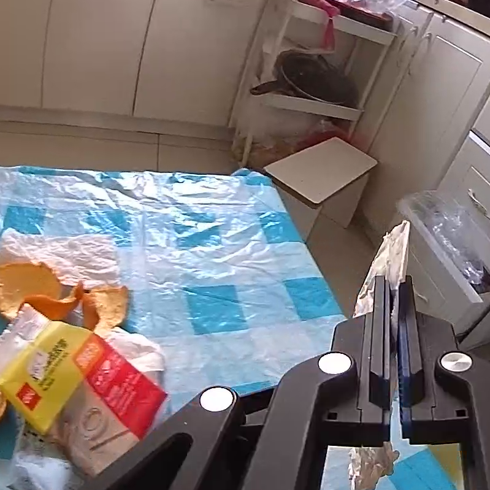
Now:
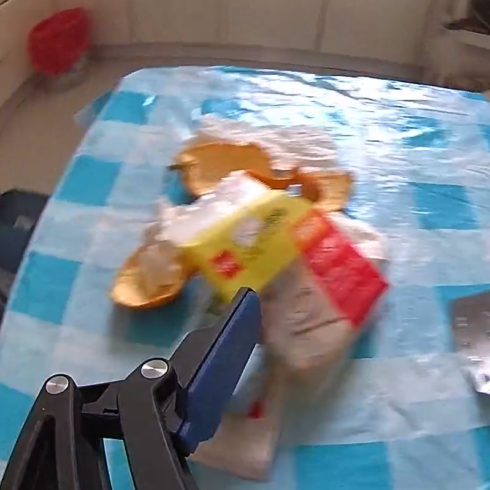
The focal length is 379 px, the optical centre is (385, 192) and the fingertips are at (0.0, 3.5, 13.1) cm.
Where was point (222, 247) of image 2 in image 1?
[23, 381]
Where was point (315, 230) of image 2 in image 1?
[94, 355]
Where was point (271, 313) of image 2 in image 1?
[70, 433]
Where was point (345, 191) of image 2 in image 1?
[123, 305]
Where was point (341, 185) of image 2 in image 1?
[119, 299]
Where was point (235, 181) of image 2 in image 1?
[24, 316]
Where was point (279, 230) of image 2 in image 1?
[64, 360]
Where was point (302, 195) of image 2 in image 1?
[85, 316]
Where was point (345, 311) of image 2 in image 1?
[127, 425]
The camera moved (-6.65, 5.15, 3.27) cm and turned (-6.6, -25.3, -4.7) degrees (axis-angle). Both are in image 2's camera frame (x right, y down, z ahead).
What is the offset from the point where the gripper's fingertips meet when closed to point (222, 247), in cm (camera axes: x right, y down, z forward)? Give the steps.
Same point in image 1: (23, 381)
Lens distortion: too large to triangulate
Depth by eye ≈ 19.0 cm
Right of the camera ≈ -8.8 cm
Down from the camera ≈ 3.0 cm
From the fingertips = (right, down, depth) - fingertips = (-8.8, 3.0, 19.0) - (0.0, 3.5, 13.1) = (-8.8, -0.5, 5.9) cm
Between the fingers? no
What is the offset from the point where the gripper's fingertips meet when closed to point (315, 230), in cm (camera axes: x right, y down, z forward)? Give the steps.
Same point in image 1: (94, 355)
Lens distortion: too large to triangulate
Depth by eye ≈ 24.0 cm
Right of the camera = (x - centre x) · depth / focal length = (315 - 385) · 24.0 / 379 = -4.4 cm
Down from the camera = (y - centre y) · depth / focal length = (230 - 192) · 24.0 / 379 = 2.4 cm
From the fingertips = (right, down, depth) - fingertips = (-4.4, 2.4, 24.0) - (0.0, 3.5, 13.1) = (-4.4, -1.1, 10.9) cm
Between the fingers? no
